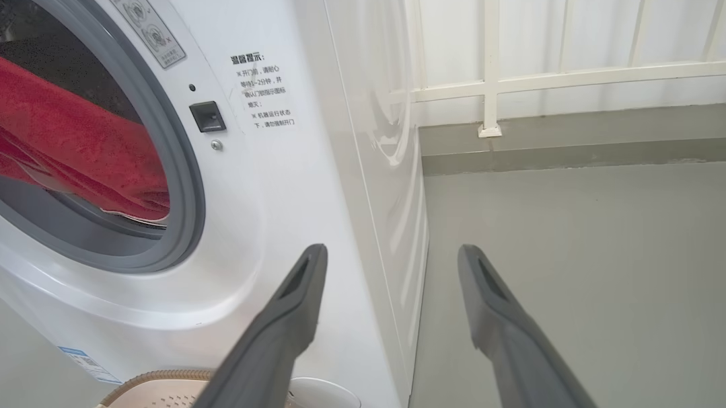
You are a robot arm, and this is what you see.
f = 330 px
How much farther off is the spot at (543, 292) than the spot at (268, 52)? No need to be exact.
Roughly 0.42 m.
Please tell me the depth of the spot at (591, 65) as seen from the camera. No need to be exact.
Roughly 1.04 m.
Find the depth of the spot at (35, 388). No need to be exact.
Roughly 0.68 m.
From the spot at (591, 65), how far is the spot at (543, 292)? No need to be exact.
Roughly 0.83 m.
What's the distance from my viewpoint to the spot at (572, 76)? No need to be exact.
Roughly 1.04 m.
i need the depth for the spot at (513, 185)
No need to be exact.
Roughly 1.01 m.
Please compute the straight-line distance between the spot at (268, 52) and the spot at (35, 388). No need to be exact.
Roughly 0.94 m.
